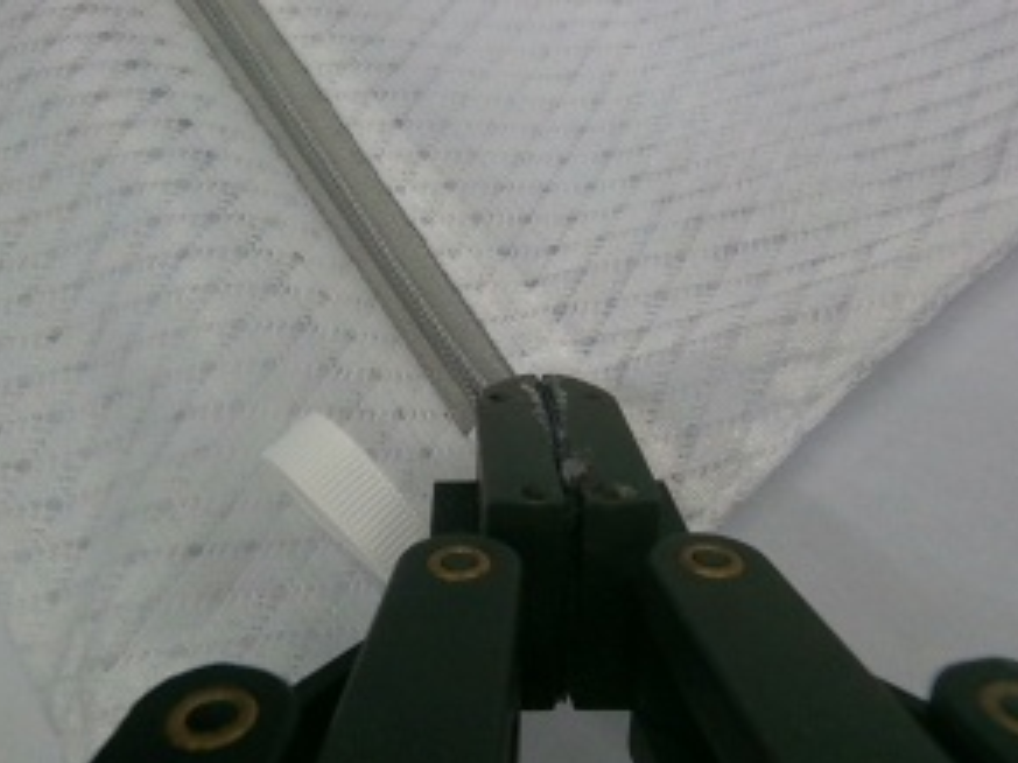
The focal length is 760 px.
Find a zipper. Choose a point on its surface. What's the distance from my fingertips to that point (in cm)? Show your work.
Where the fingertips would meet: pixel (555, 463), depth ≈ 11.2 cm
Zipper: pixel (449, 341), depth ≈ 10.3 cm
Forward = object depth - fingertip depth = 10.3 - 11.2 = -0.9 cm
Right of the fingertips ≈ -1.5 cm
Down from the fingertips ≈ -1.7 cm
Straight-line distance = √(forward² + right² + down²) = √((-0.9)² + (-1.5)² + (-1.7)²) = 2.4 cm
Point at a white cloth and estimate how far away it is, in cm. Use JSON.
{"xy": [711, 187], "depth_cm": 12.4}
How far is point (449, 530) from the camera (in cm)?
8.2
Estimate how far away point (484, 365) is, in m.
0.10
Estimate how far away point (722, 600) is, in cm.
6.4
